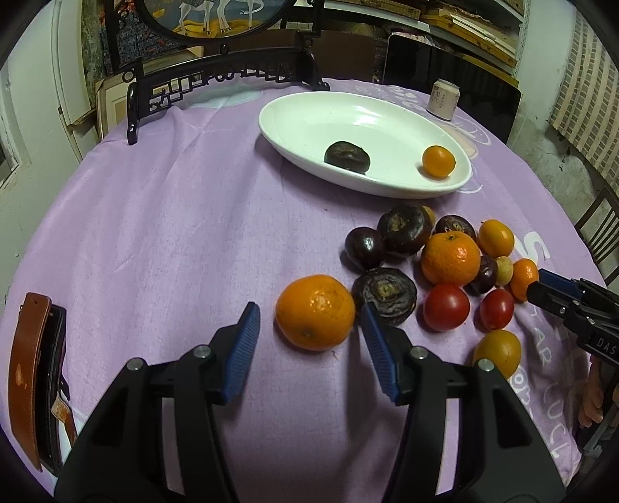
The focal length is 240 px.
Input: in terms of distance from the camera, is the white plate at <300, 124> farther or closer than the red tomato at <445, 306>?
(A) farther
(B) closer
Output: A
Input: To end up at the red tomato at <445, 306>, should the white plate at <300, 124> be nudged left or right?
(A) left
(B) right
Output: B
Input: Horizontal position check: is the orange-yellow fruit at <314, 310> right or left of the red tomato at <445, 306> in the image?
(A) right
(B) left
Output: B
